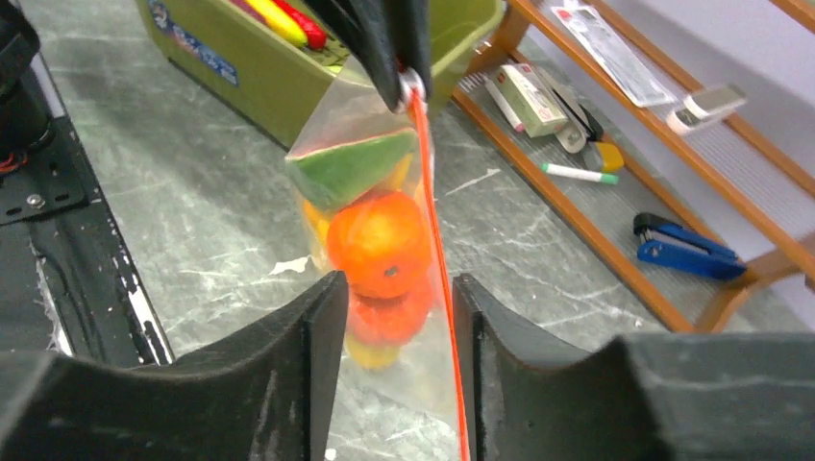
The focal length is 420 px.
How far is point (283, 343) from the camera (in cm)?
8.4
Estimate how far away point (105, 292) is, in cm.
36.1
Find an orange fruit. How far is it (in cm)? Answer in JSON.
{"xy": [378, 247], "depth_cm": 23.2}
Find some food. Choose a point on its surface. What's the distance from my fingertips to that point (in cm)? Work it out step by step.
Where the fingertips would meet: pixel (398, 281), depth ≈ 14.9 cm
Food: pixel (334, 173), depth ≈ 23.6 cm
Ahead = object depth - fingertip depth = 23.6 - 14.9 = 8.7 cm
Right of the fingertips ≈ -4.0 cm
Down from the fingertips ≈ -5.0 cm
Total distance = √(ahead² + right² + down²) = √(8.7² + (-4.0)² + (-5.0)²) = 10.8 cm
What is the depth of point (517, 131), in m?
0.588
